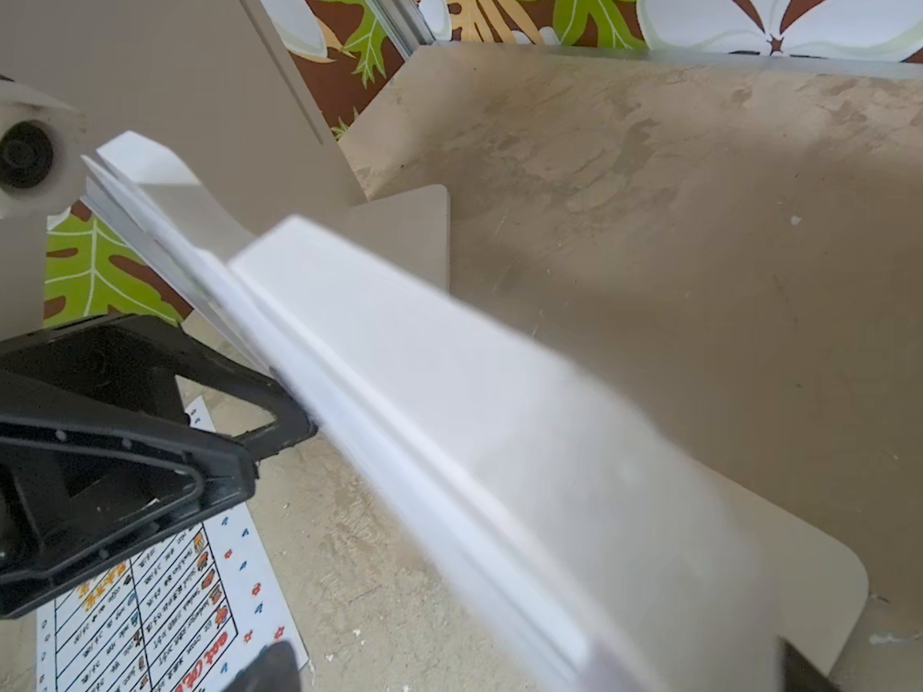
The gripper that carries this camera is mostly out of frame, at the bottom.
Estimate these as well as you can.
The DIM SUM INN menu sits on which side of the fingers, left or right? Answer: left
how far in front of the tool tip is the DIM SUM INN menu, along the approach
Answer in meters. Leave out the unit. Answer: 0.189
